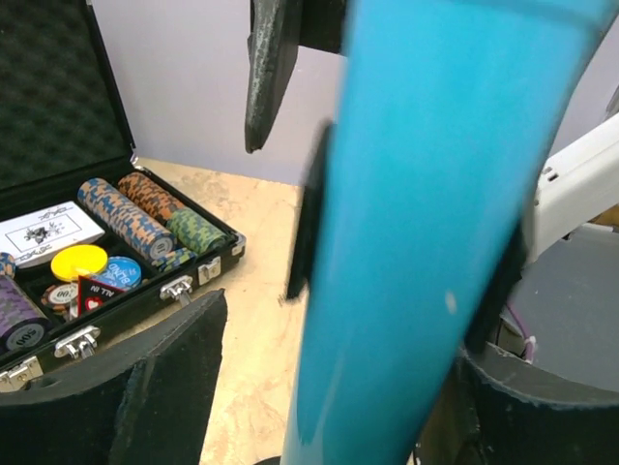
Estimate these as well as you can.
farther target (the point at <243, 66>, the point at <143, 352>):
the point at <243, 66>
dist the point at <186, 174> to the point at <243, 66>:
179mm
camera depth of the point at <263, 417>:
354mm
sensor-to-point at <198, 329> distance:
125mm
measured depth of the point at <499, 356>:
89mm
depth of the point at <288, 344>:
419mm
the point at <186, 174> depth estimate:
638mm
